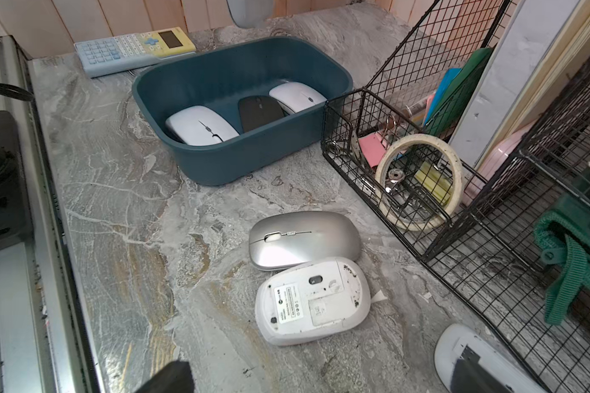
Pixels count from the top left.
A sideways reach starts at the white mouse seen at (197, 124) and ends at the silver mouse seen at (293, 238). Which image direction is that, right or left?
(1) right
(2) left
(1) right

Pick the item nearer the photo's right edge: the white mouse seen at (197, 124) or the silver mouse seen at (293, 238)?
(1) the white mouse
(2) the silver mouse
(2) the silver mouse

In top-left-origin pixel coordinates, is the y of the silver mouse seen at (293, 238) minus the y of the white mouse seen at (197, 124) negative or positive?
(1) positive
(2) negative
(1) positive

